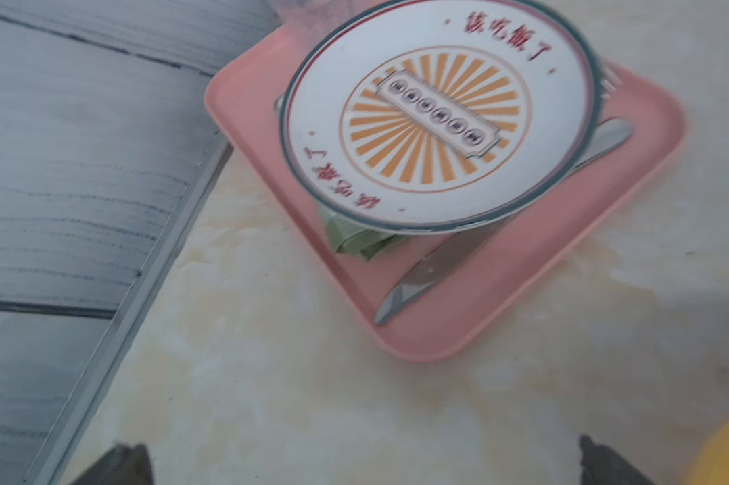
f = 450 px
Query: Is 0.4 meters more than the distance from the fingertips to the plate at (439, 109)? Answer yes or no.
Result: yes
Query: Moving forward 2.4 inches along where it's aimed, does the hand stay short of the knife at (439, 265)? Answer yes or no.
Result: yes
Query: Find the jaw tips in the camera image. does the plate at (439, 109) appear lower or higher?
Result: higher
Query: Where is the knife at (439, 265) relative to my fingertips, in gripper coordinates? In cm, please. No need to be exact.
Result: right by 6 centimeters, then down by 6 centimeters, then forward by 15 centimeters
